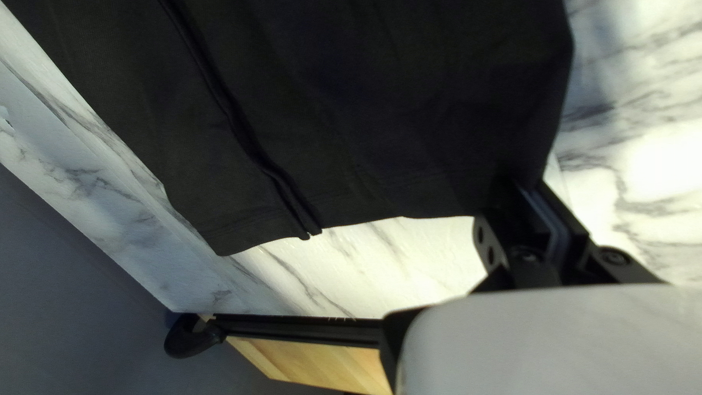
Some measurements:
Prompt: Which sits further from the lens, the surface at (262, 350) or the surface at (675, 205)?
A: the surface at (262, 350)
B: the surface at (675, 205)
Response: A

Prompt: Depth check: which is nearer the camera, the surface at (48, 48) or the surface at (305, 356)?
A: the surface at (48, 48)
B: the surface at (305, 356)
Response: A

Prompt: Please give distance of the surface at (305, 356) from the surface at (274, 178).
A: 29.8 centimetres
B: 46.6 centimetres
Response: A

